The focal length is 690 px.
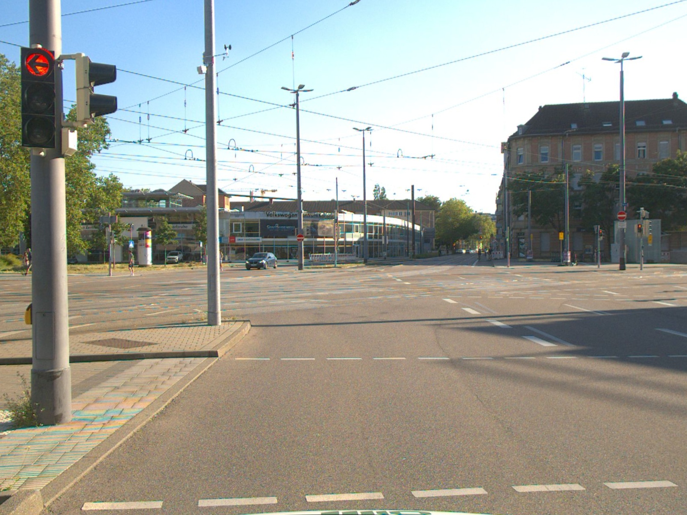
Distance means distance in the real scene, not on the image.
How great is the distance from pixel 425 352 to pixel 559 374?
2422 mm

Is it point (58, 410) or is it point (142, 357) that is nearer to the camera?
point (58, 410)

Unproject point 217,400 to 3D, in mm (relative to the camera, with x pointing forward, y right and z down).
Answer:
(7328, -1337, 1442)

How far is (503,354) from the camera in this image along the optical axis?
1109cm

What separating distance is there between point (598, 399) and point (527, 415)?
1.25m

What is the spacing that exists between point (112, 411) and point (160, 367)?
256 centimetres

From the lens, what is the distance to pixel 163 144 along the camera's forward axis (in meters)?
25.5

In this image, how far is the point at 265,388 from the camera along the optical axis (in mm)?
7982

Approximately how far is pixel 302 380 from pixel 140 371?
7.04ft

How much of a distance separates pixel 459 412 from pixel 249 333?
700 centimetres

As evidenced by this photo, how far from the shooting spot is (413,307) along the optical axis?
63.8ft

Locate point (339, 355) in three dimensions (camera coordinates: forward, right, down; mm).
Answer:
(10713, -55, 1436)

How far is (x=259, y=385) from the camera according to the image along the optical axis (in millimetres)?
8148

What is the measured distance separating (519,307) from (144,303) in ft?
36.9

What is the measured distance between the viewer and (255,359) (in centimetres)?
1019

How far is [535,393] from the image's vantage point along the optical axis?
7.93m

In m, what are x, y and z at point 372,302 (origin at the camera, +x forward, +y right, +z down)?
(20.69, 0.85, 1.28)

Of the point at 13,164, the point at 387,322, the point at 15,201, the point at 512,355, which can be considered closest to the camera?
the point at 512,355

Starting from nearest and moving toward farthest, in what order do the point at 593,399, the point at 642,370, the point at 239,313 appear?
the point at 593,399, the point at 642,370, the point at 239,313

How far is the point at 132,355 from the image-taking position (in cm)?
997

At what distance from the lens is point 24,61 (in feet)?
18.7

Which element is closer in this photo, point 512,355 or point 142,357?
point 142,357

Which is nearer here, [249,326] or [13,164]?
[249,326]
